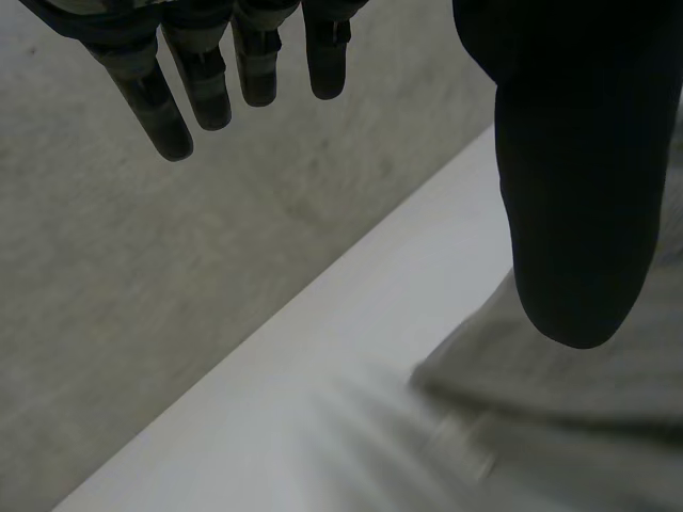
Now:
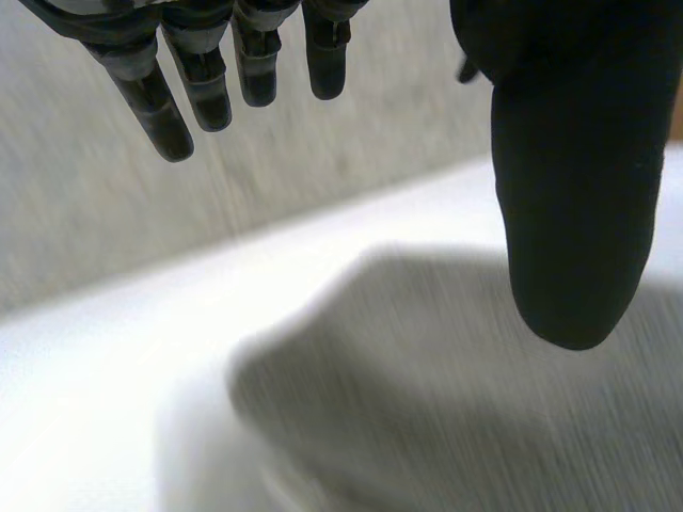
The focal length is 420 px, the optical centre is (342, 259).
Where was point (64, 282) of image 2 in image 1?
[195, 365]
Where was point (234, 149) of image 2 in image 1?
[289, 193]
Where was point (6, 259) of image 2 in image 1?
[144, 363]
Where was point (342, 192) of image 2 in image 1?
[396, 192]
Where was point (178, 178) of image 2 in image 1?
[253, 238]
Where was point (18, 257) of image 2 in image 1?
[152, 358]
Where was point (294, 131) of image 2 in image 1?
[333, 155]
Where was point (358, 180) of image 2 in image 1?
[406, 175]
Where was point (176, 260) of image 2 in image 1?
[278, 311]
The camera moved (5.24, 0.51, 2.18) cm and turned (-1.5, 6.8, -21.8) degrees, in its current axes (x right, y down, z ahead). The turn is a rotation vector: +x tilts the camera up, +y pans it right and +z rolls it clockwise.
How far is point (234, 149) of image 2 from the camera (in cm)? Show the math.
In image 1: (289, 193)
Lens distortion: small
Corrected for the turn = (289, 193) rotated by (1.5, -6.8, 21.8) degrees = (270, 156)
Disparity in x = 270 - 234 = 36 px
Pixels from centre = 270 - 342 = -72 px
Depth = (focal length × move right - pixels from centre × move ahead) / disparity = (420 × 5.24 - (-72) × 2.18) / 36 = (2200.8 - (-156.96)) / 36 = 2357.76 / 36 = 65.5 cm
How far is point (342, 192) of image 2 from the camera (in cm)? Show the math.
In image 1: (396, 192)
Lens distortion: small
Corrected for the turn = (396, 192) rotated by (1.5, -6.8, 21.8) degrees = (370, 197)
Disparity in x = 370 - 342 = 28 px
Pixels from centre = 370 - 342 = 28 px
Depth = (focal length × move right - pixels from centre × move ahead) / disparity = (420 × 5.24 - 28 × 2.18) / 28 = (2200.8 - 61.04) / 28 = 2139.76 / 28 = 76.4 cm
